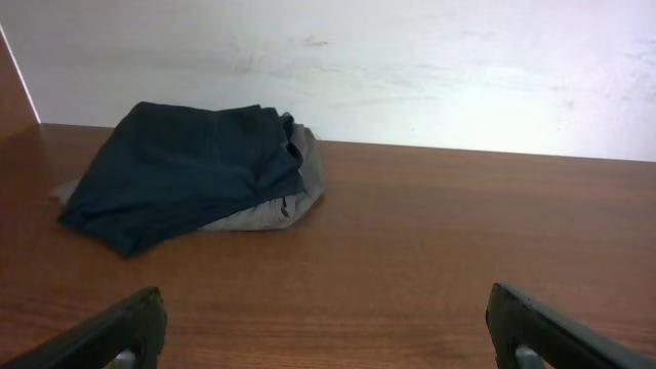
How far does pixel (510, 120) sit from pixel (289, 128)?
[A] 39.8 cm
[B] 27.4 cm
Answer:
A
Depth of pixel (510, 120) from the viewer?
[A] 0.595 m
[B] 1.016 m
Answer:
A
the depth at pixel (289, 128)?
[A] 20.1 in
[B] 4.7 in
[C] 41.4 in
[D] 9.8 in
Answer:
A
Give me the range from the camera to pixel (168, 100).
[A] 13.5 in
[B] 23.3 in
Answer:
B
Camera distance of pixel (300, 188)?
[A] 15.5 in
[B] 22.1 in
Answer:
A
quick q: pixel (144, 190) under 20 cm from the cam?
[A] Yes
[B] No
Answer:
B
